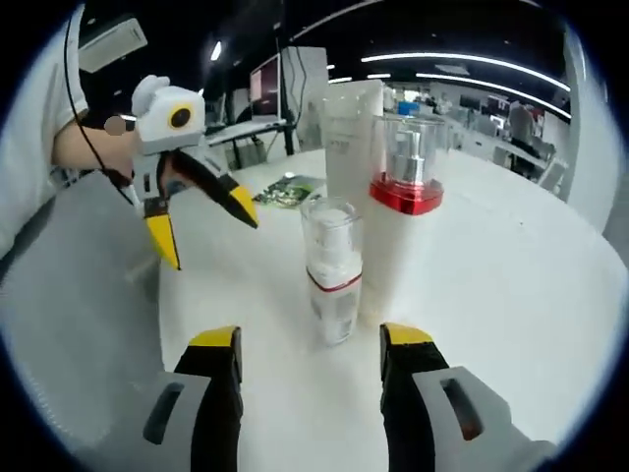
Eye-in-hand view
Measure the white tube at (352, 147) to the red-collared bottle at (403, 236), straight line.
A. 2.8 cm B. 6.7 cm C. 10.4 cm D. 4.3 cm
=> B
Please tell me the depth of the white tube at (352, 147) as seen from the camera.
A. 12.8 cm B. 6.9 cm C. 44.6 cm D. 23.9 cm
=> A
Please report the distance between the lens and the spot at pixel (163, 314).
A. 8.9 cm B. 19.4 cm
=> B
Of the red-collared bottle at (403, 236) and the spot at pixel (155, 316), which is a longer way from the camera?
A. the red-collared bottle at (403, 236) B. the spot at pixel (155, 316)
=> B
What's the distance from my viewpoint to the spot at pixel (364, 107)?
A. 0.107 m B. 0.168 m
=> A
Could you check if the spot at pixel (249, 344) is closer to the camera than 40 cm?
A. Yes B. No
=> A
